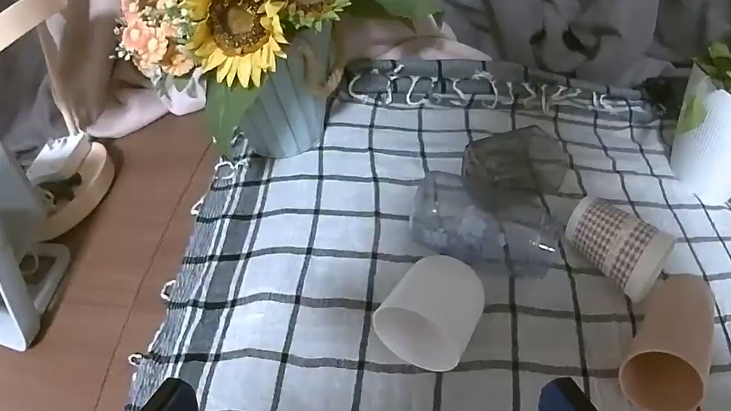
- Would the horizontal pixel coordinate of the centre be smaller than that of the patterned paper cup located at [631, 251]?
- yes
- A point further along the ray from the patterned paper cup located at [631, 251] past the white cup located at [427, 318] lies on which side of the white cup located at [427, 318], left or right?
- left
